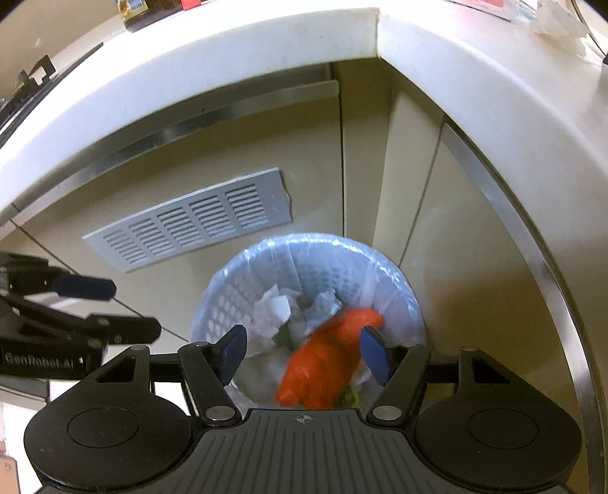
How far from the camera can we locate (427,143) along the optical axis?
0.17 meters

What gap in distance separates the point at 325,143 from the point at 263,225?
0.375ft

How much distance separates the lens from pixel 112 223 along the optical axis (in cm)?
24.3

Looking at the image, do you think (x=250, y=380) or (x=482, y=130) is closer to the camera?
(x=482, y=130)

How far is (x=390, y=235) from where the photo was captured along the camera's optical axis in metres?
0.31

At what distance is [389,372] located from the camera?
0.09 m

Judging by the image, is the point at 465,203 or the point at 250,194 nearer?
the point at 465,203

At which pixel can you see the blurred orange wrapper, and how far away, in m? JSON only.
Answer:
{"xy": [323, 360], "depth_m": 0.266}

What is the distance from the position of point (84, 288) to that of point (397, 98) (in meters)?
0.28

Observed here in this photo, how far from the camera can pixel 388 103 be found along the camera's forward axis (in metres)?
0.20

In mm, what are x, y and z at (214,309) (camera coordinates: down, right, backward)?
(53, -97, -311)

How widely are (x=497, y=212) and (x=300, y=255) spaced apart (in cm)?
24.4

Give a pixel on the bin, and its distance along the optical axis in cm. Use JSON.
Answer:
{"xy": [213, 300], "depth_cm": 31.0}

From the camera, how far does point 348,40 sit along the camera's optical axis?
13.0 centimetres

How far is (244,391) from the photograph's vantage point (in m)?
0.30

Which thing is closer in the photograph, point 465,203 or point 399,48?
point 399,48

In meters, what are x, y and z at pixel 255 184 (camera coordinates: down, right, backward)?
(-0.072, -0.041, -0.251)

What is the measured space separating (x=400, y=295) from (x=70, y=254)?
1.223ft

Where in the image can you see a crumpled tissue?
(559, 22)

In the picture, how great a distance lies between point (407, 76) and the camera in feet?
0.40
